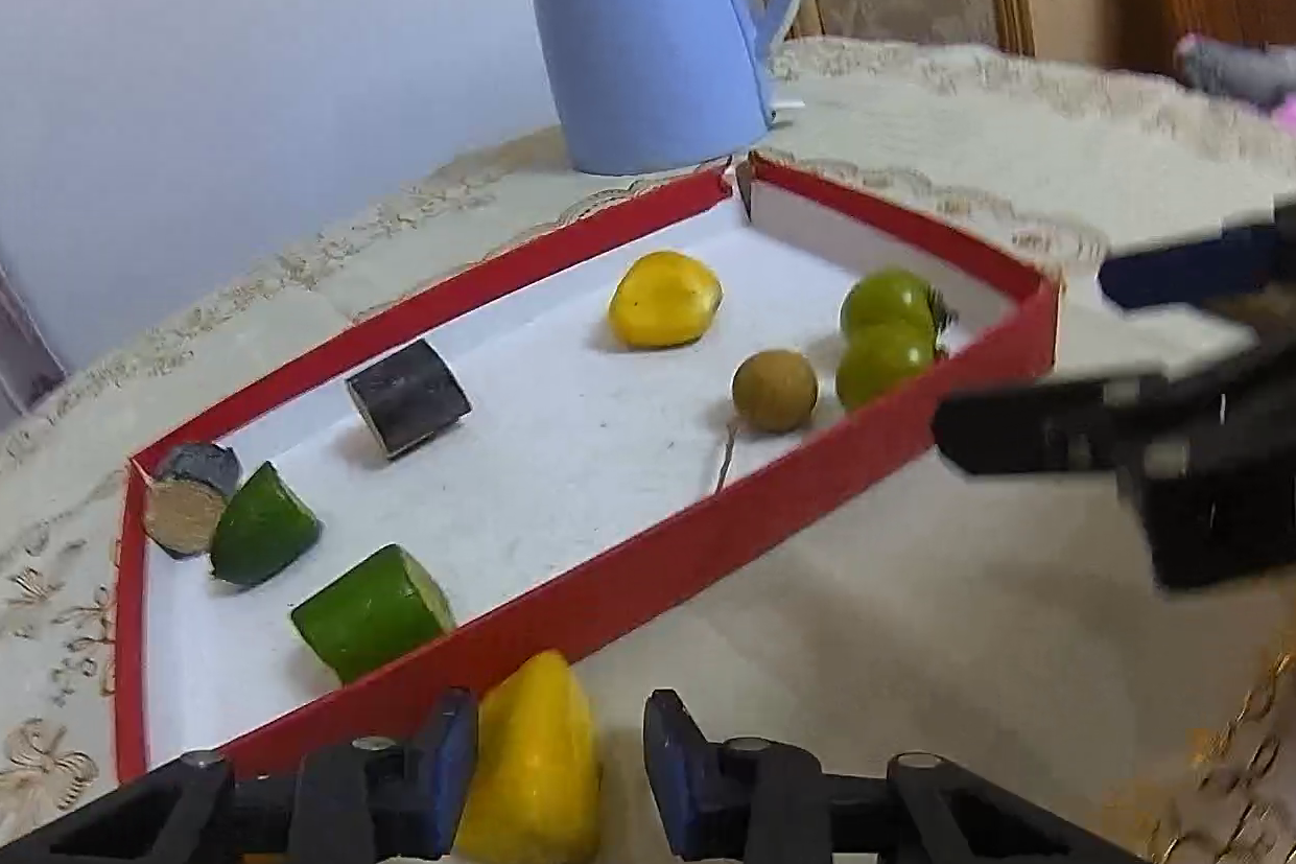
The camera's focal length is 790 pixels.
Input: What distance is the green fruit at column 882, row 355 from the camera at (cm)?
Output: 21.0 centimeters
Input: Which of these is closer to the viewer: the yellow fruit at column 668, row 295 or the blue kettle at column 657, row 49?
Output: The yellow fruit
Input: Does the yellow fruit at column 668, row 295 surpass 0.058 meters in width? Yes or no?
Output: No
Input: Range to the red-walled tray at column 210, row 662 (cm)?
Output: 23.2 centimeters
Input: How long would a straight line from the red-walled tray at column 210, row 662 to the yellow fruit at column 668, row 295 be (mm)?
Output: 210 millimeters
